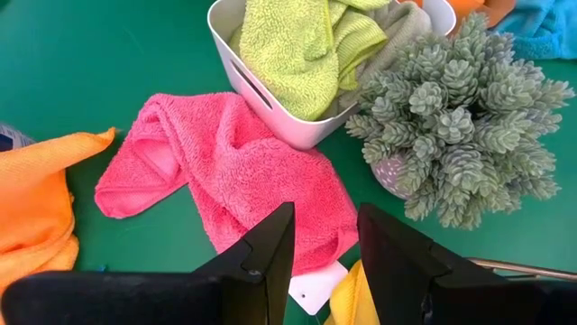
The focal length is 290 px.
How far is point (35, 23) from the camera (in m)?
0.30
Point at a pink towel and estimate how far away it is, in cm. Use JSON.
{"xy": [235, 171], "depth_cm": 23.5}
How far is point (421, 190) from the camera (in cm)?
21.1
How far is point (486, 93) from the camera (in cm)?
18.3
